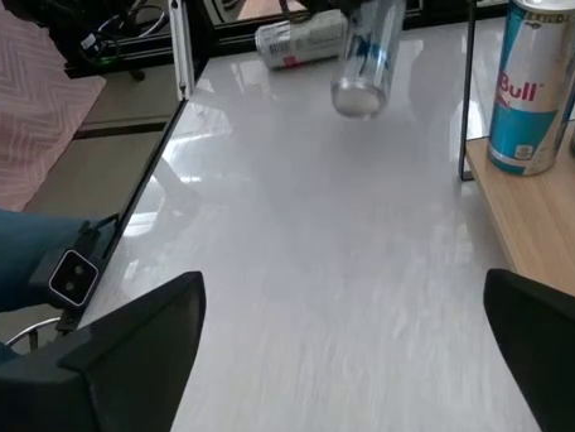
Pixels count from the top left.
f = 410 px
sideways move needed to align with the canned beverage at pixel (552,25)?
Best guess: 12.9 cm right.
How far is the slim silver beverage can at pixel (362,82) from the end of the gripper fingers?
It measures 33.2 cm.
After a 8 cm push forward along its pointing axis, is the end effector still shy of the canned beverage at pixel (552,25)? (Y/N)
Y.
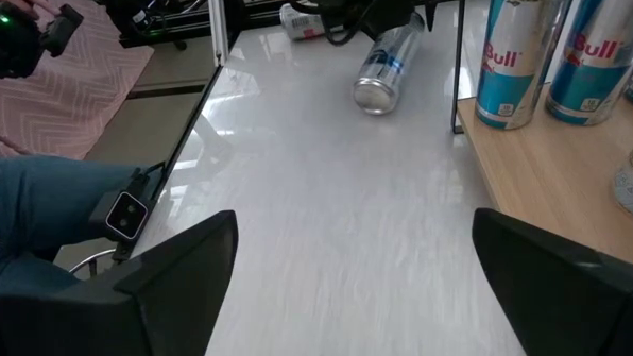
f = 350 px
sideways move needed to align with the can at pixel (619,4)?
Best guess: 18.7 cm right.
How far is the canned beverage at pixel (395,46) from the end of the gripper fingers?
It measures 39.5 cm.
After a 9 cm push forward along its pointing axis, is the end effector still shy of the can at pixel (619,4)? (Y/N)
Y.
